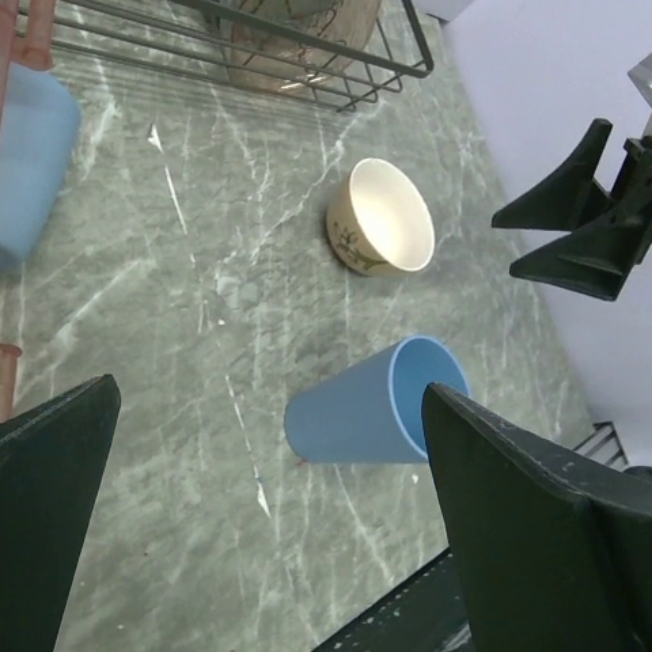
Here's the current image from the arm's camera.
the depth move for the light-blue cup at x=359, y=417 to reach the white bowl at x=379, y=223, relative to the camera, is farther
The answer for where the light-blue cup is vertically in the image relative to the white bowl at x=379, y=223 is down.
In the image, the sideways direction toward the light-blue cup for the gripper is right.
